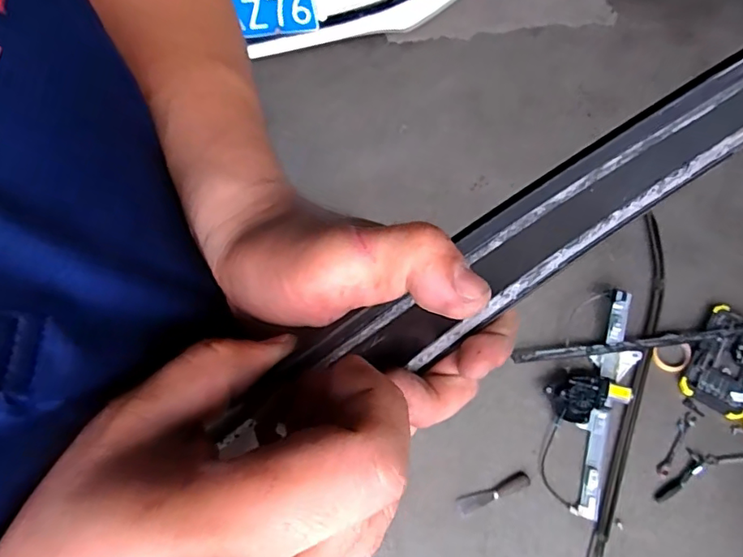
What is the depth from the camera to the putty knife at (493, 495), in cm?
122.6
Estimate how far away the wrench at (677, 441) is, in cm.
127.8
